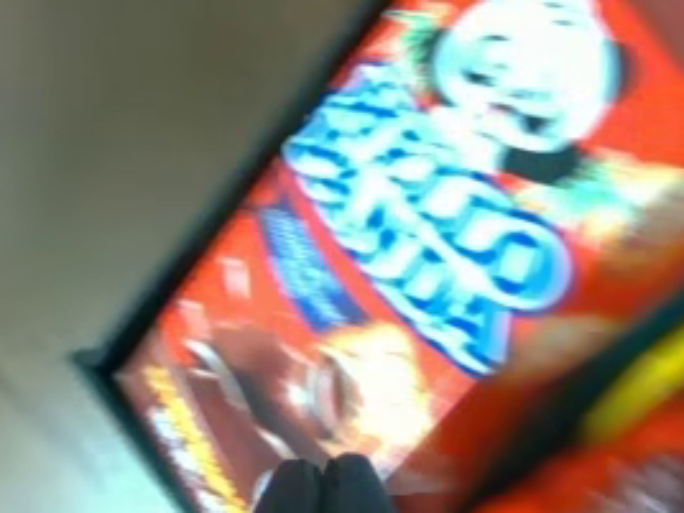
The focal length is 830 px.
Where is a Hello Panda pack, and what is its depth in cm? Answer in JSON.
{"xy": [621, 62], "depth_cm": 13.4}
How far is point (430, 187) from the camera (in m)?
0.15
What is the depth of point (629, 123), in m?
0.13
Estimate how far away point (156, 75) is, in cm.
28.5
